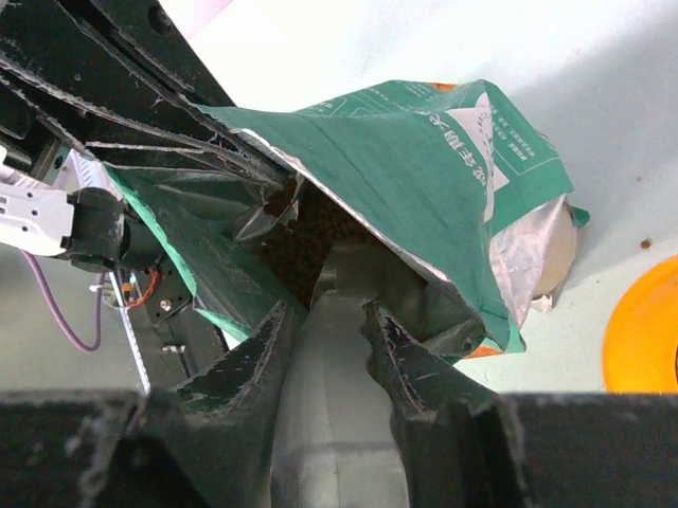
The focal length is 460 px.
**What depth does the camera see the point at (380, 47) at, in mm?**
about 541 mm

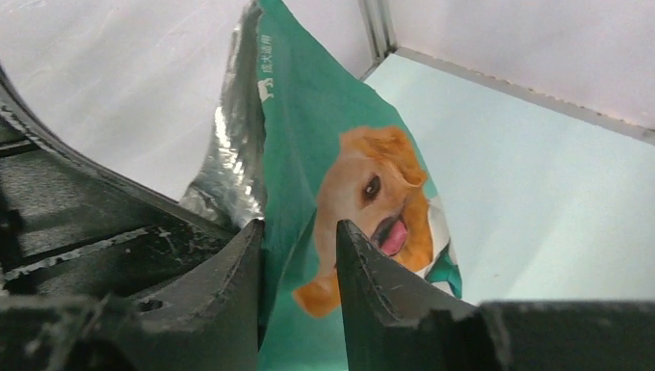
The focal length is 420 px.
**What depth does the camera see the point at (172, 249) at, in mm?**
about 145 mm

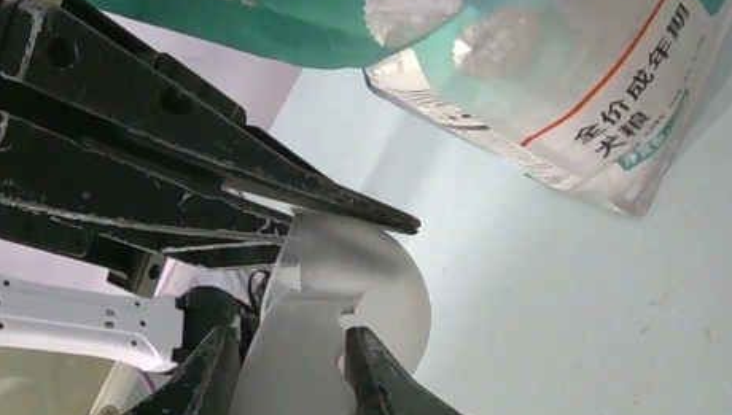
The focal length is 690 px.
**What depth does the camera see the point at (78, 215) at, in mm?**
about 174 mm

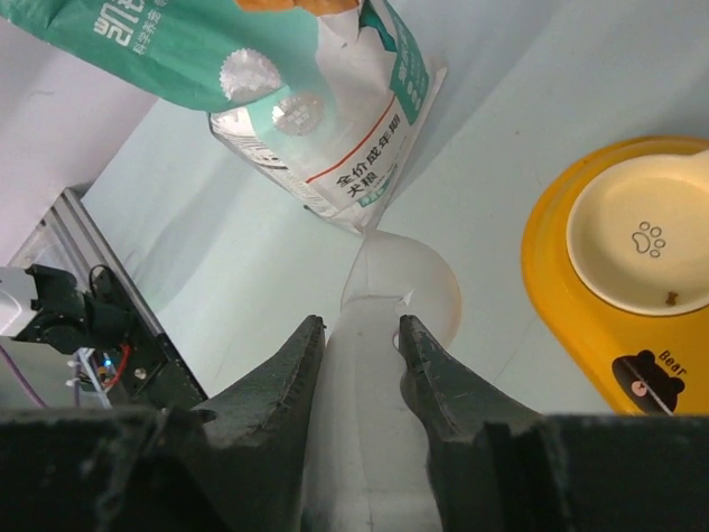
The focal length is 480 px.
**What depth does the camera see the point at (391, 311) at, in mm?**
about 149 mm

